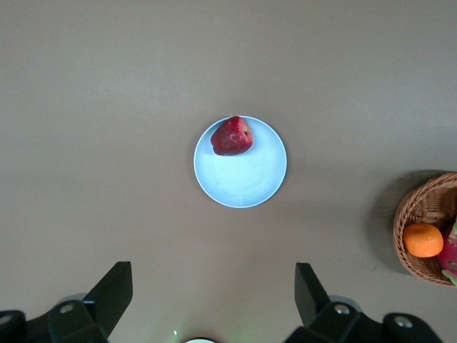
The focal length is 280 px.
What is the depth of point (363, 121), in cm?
58.7
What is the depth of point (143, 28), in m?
0.574
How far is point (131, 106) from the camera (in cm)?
60.4
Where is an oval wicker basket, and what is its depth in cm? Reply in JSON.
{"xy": [407, 215], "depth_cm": 55.0}
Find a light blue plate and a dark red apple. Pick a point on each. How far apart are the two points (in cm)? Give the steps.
Light blue plate: pixel (246, 179), depth: about 61.7 cm
Dark red apple: pixel (232, 136), depth: about 52.9 cm
Gap across the image: about 8.9 cm
Depth gap = 61.7 - 52.9 = 8.8 cm
Distance = sqrt(gap across the image^2 + depth gap^2) = sqrt(8.9^2 + 8.8^2) = 12.5 cm
